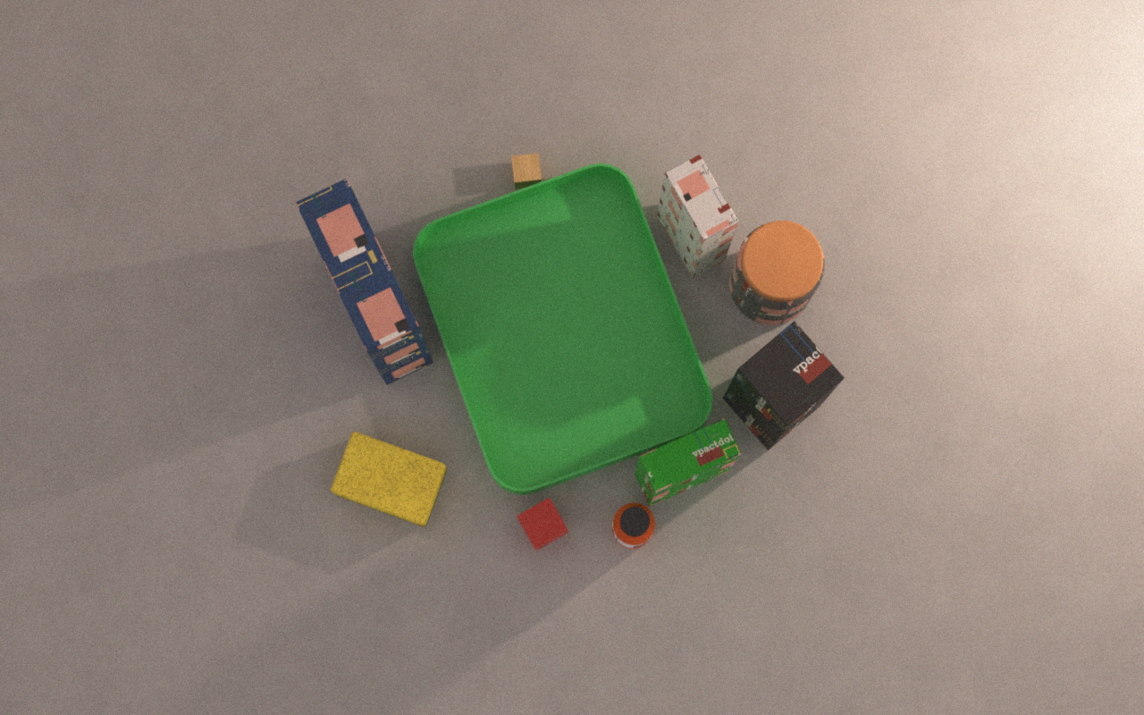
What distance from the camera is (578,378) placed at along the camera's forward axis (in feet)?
7.14

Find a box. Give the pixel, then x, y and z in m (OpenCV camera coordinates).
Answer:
(781, 385), at (0.202, 0.027, 1.977)

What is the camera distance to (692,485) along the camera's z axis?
6.999 ft

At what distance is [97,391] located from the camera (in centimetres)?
217.7

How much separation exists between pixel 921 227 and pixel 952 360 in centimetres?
14.8

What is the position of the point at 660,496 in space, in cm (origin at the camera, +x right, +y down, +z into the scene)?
(8.9, 14.1, 208.1)

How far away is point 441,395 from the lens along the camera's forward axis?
217.7 centimetres

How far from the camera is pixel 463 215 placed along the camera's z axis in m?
2.18

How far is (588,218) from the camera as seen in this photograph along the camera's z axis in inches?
86.84

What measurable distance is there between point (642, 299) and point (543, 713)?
0.45 metres

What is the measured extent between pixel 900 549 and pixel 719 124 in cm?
49.5

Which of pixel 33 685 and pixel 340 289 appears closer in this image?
pixel 340 289

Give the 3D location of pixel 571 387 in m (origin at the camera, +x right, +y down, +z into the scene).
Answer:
(0.000, 0.032, 2.176)

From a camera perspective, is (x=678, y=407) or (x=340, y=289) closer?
(x=340, y=289)

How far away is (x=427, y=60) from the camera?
2237 millimetres

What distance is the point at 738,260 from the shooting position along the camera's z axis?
6.856ft

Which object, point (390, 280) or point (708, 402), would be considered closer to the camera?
point (390, 280)

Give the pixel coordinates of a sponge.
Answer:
(389, 479)

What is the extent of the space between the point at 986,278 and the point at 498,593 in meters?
0.62
